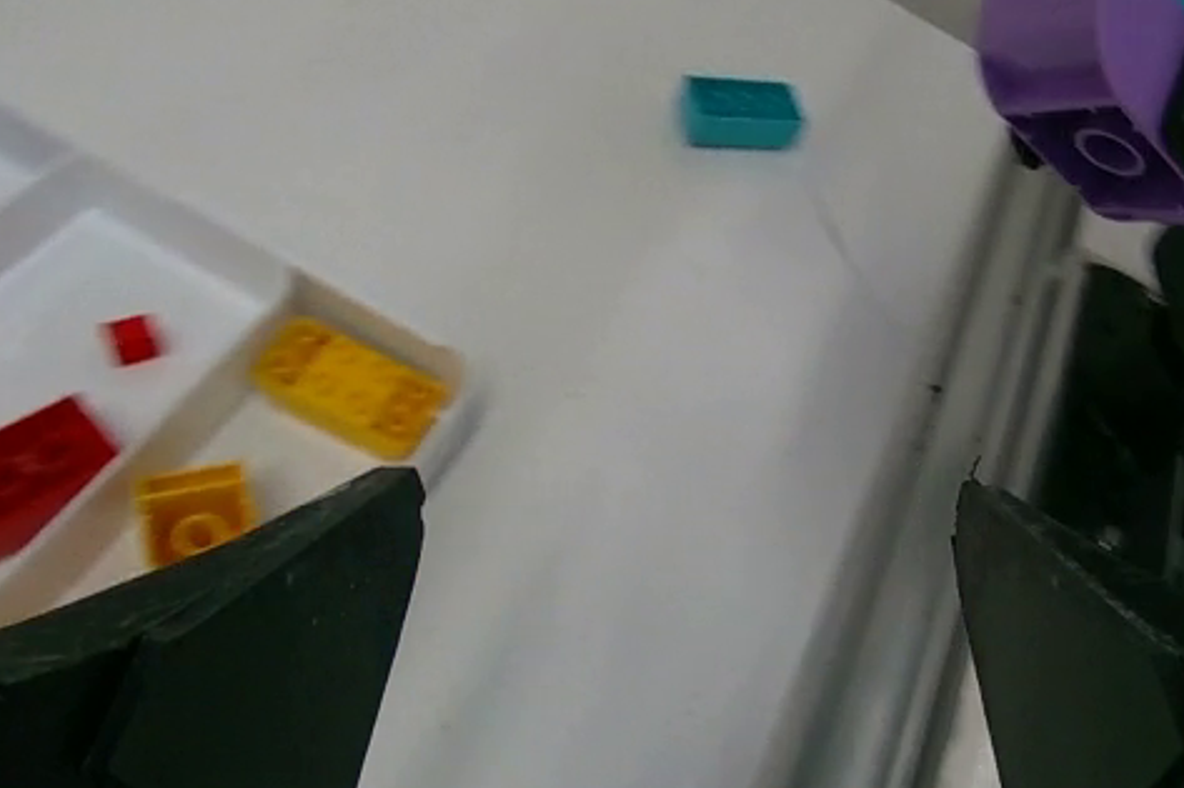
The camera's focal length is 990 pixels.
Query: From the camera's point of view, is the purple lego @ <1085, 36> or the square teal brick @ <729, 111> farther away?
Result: square teal brick
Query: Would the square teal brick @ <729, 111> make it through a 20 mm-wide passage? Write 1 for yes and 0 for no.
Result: 0
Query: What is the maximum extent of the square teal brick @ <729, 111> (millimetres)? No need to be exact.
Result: 69
